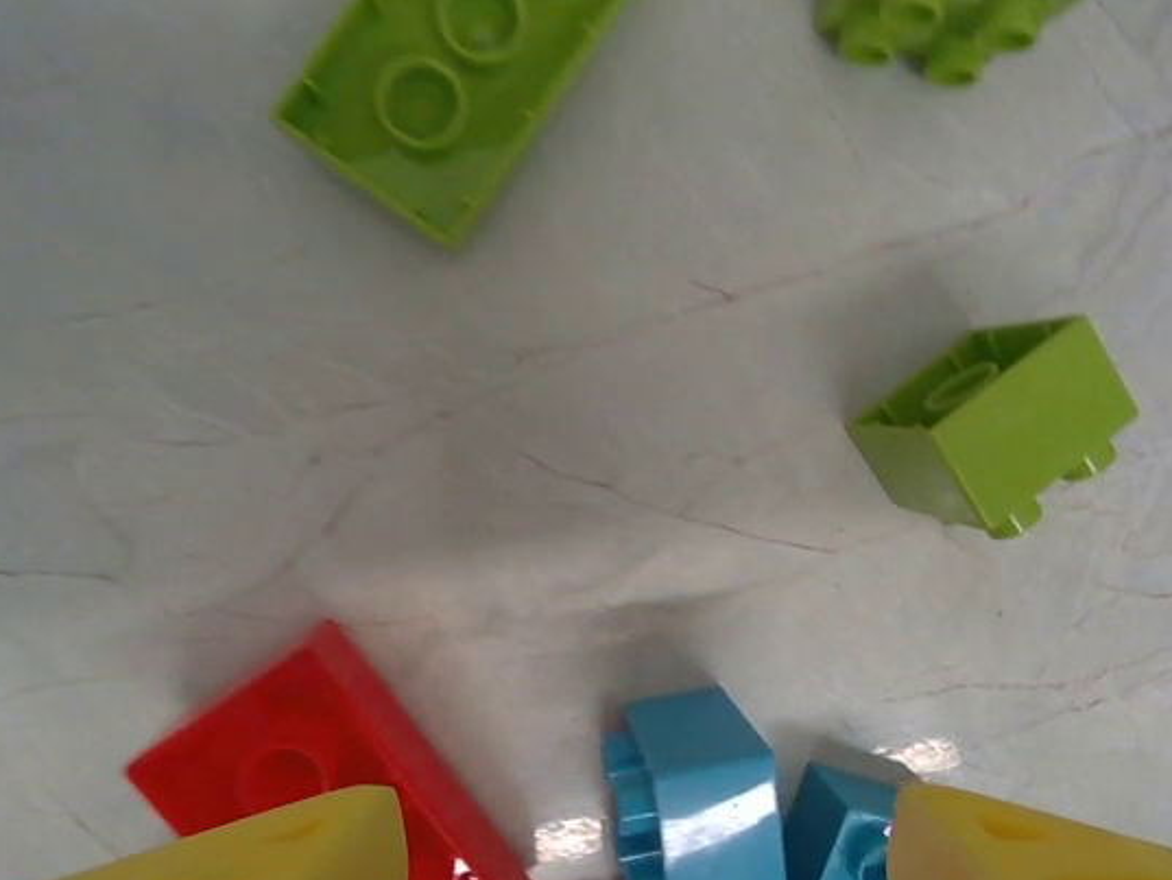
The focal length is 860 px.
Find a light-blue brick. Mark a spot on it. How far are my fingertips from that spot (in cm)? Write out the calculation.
Where the fingertips would meet: at (647, 831), depth ≈ 9.3 cm
Light-blue brick: at (708, 789), depth ≈ 12.9 cm
Forward = object depth - fingertip depth = 12.9 - 9.3 = 3.6 cm
Right of the fingertips ≈ 0.9 cm
Down from the fingertips ≈ 0.7 cm
Distance = sqrt(forward^2 + right^2 + down^2) = sqrt(3.6^2 + 0.9^2 + 0.7^2) = 3.8 cm
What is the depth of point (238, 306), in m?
0.14
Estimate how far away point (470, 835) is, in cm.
14.0
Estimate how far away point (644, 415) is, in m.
0.15
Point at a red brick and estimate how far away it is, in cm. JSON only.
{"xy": [304, 767], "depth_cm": 12.8}
